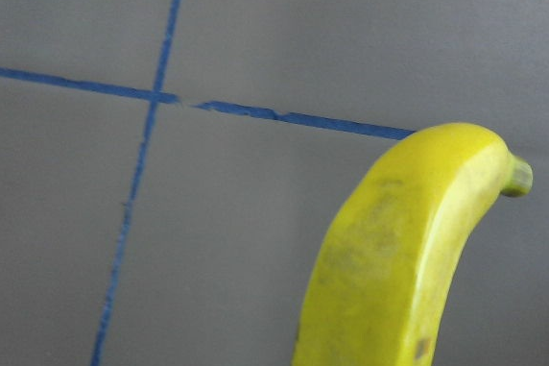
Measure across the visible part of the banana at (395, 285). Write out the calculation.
Real size: about 3.5 cm
Opposite edges: (320, 250), (442, 307)
Size in the image = sqrt((442 - 320)^2 + (307 - 250)^2) = 135 px
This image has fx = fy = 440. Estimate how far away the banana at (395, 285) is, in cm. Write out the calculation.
Distance = focal length * real size / size in the image = 440 * 3.5 / 135 = 11.4 cm
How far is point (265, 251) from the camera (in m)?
0.402
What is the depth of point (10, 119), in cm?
47.6
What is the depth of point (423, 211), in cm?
11.6
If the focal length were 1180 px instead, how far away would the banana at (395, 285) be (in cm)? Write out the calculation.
Distance = focal length * real size / size in the image = 1180 * 3.5 / 135 = 30.6 cm
